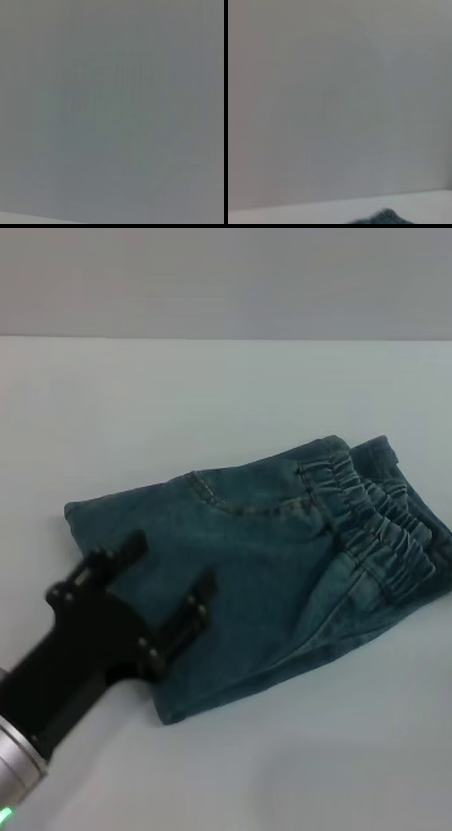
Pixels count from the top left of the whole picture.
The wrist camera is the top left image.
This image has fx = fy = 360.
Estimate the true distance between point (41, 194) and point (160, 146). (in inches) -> Somewhere around 7.4 in.
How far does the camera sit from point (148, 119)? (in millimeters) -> Depth: 451 mm.
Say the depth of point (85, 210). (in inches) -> Estimated at 19.7 in.
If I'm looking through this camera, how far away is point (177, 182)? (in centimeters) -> 45.2 cm.
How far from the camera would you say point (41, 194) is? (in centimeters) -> Somewhere near 51.7 cm.
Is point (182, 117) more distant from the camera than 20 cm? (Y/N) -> Y.
